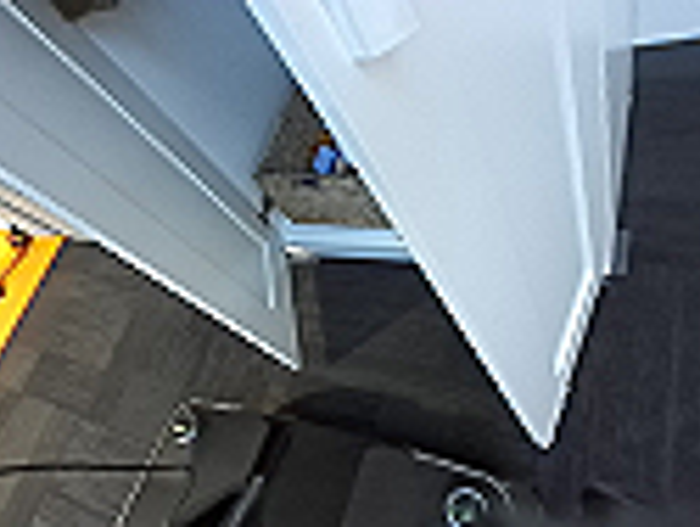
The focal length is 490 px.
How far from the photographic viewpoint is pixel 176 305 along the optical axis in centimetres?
149.3

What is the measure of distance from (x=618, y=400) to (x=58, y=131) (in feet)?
3.437

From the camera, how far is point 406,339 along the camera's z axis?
1.146m

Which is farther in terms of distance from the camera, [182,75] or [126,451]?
[126,451]

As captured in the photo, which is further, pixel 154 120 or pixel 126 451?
pixel 126 451

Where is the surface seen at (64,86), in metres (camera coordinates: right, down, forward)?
(-0.453, -0.280, 0.766)

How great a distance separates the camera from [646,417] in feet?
2.866

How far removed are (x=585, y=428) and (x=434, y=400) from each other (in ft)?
0.960

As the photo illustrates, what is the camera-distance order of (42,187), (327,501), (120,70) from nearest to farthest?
(42,187) → (327,501) → (120,70)

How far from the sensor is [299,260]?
4.565 feet

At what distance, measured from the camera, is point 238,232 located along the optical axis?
1114 millimetres

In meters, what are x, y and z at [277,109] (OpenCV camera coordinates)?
(-0.187, -0.396, 1.256)

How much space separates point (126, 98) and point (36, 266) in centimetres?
136.1

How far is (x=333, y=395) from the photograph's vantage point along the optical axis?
3.778 feet

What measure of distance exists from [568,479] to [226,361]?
85.6 centimetres

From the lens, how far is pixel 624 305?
3.197 ft

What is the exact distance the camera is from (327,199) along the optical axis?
1.172 m

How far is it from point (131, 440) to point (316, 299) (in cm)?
63.7

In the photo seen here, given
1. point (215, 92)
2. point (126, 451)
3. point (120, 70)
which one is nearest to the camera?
point (120, 70)

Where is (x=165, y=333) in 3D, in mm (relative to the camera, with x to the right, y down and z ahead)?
(-556, 211, 1458)

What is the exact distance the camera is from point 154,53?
959 millimetres

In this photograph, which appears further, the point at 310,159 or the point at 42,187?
the point at 310,159

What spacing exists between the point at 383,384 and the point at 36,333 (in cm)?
134.6
